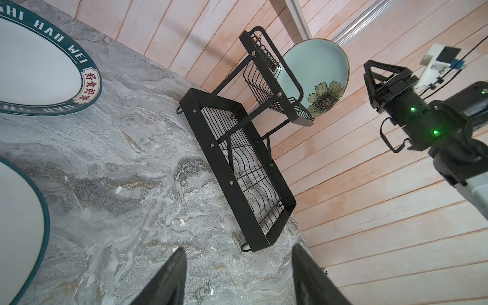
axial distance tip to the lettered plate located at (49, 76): 237 millimetres.
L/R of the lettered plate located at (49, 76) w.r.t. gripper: Left.
